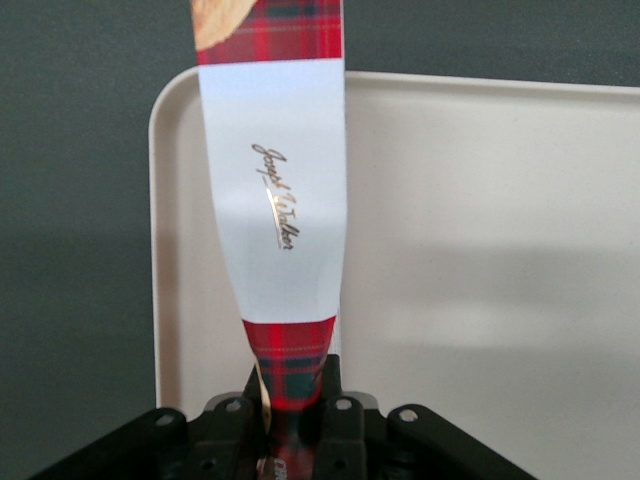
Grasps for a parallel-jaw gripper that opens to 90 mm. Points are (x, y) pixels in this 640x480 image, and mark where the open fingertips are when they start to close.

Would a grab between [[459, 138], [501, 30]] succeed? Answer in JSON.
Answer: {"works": true}

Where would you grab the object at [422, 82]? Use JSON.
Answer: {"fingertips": [[470, 114], [476, 56]]}

